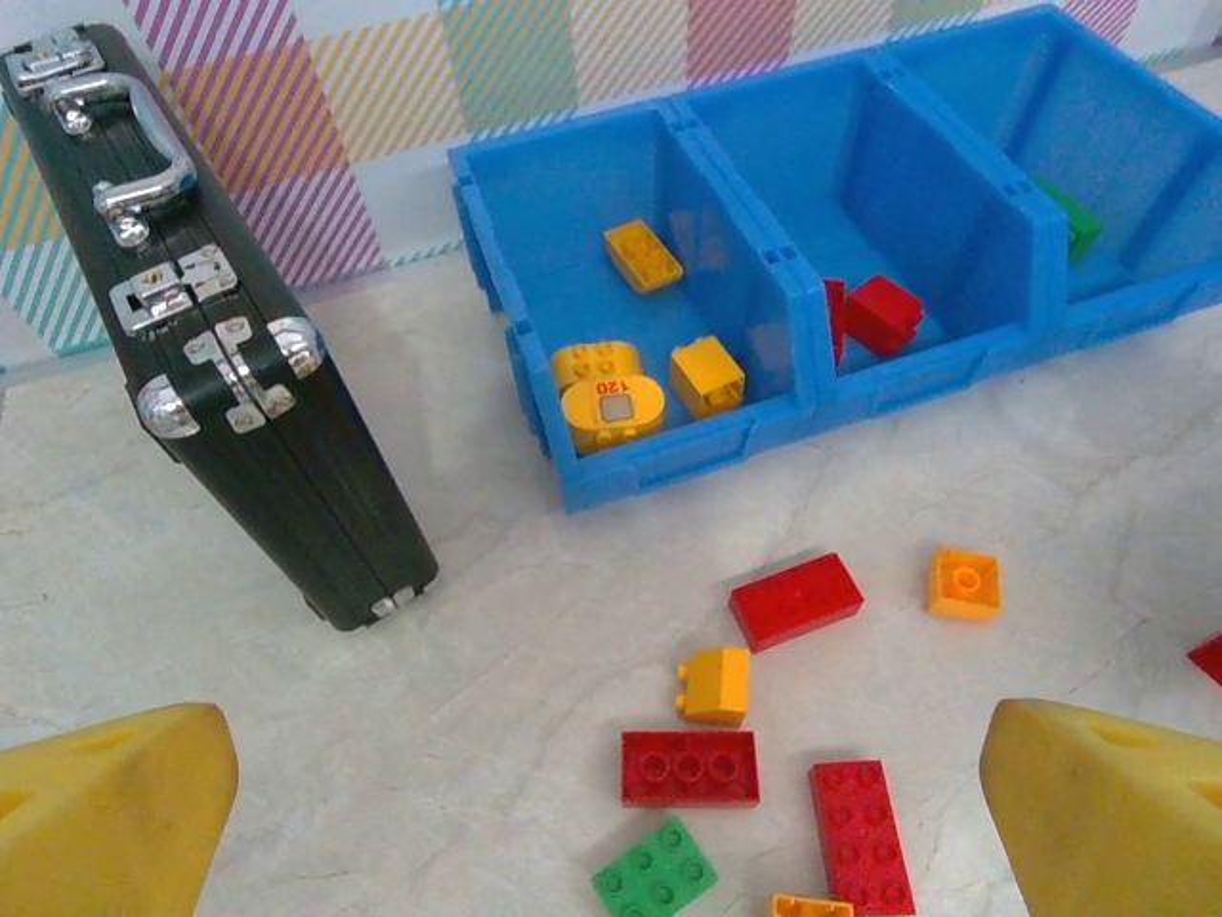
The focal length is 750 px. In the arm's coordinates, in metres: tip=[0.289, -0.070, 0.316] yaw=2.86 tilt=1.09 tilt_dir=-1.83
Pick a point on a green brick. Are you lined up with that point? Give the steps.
Green brick: pixel (663, 874)
Going straight down, the gripper lands: below the picture
Error right in the picture ≈ 0.012 m
Error up in the picture ≈ 0.022 m
Picture right, in the arm's axes = (cos(yaw), sin(yaw)) = (cos(2.86), sin(2.86)) = (-0.961, 0.278)
Picture up, in the arm's axes = (-sin(yaw), cos(yaw)) = (-0.278, -0.961)
Move = error right * picture right + error up * picture up = 0.012 * (-0.961, 0.278) + 0.022 * (-0.278, -0.961) = (-0.018, -0.018) m
Goal = tip + move = (0.289, -0.070) + (-0.018, -0.018) = (0.271, -0.088) m
Length of the move = sqrt((-0.018)^2 + (-0.018)^2) = 0.025 m
Lined up (within 0.02 m)? 0.025 >= 0.02, so no
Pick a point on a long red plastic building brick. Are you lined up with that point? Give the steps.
Long red plastic building brick: pixel (863, 854)
Going straight down, the gripper lands: below the picture
Error right in the picture ≈ 0.101 m
Error up in the picture ≈ 0.027 m
Picture right, in the arm's axes = (cos(yaw), sin(yaw)) = (cos(2.86), sin(2.86)) = (-0.961, 0.278)
Picture up, in the arm's axes = (-sin(yaw), cos(yaw)) = (-0.278, -0.961)
Move = error right * picture right + error up * picture up = 0.101 * (-0.961, 0.278) + 0.027 * (-0.278, -0.961) = (-0.105, 0.002) m
Goal = tip + move = (0.289, -0.070) + (-0.105, 0.002) = (0.184, -0.068) m
Length of the move = sqrt((-0.105)^2 + 0.002^2) = 0.105 m
Lined up (within 0.02 m)? 0.105 >= 0.02, so no
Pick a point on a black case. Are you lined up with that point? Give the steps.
Black case: pixel (235, 383)
Going straight down, the gripper lands: below the picture
Error right in the picture ≈ -0.127 m
Error up in the picture ≈ 0.144 m
Picture right, in the arm's axes = (cos(yaw), sin(yaw)) = (cos(2.86), sin(2.86)) = (-0.961, 0.278)
Picture up, in the arm's axes = (-sin(yaw), cos(yaw)) = (-0.278, -0.961)
Move = error right * picture right + error up * picture up = -0.127 * (-0.961, 0.278) + 0.144 * (-0.278, -0.961) = (0.082, -0.174) m
Goal = tip + move = (0.289, -0.070) + (0.082, -0.174) = (0.371, -0.244) m
Length of the move = sqrt(0.082^2 + (-0.174)^2) = 0.192 m
Lined up (within 0.02 m)? 0.192 >= 0.02, so no
